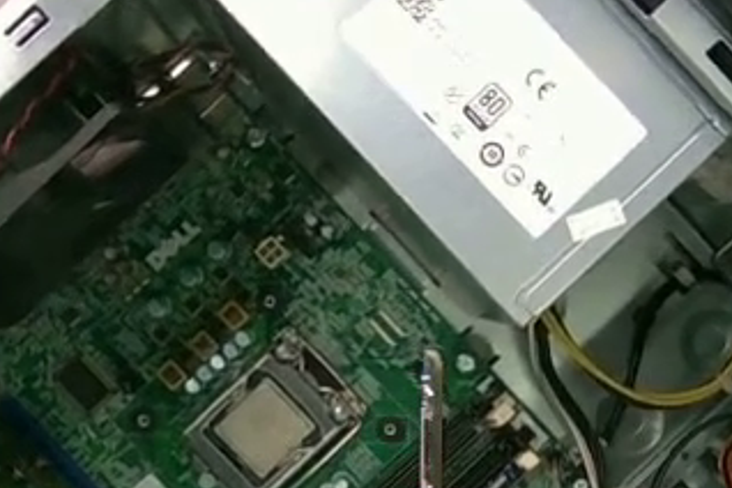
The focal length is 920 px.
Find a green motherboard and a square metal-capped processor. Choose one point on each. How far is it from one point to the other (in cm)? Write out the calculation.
Green motherboard: pixel (132, 479), depth ≈ 39.4 cm
Square metal-capped processor: pixel (270, 431), depth ≈ 38.8 cm
Offset across the image ≈ 6.4 cm
Depth offset = 39.4 − 38.8 = 0.6 cm
Straight-line distance = √(offset across the image² + depth offset²) = √(6.4² + 0.6²) = 6.4 cm
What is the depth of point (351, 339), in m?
0.392
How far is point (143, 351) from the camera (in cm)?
39.2
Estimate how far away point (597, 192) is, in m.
0.249
